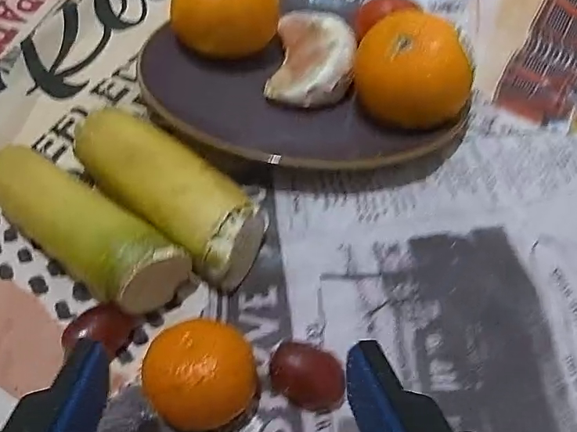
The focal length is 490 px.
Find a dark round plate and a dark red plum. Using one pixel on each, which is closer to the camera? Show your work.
Dark round plate: pixel (238, 113), depth ~ 25.4 cm
Dark red plum: pixel (307, 374), depth ~ 15.4 cm
Comparison: 15.4 < 25.4
Closer to the camera: dark red plum
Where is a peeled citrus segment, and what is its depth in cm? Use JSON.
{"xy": [312, 58], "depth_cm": 25.9}
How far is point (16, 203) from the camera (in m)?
0.201
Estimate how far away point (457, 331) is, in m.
0.174
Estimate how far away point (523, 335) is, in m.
0.169
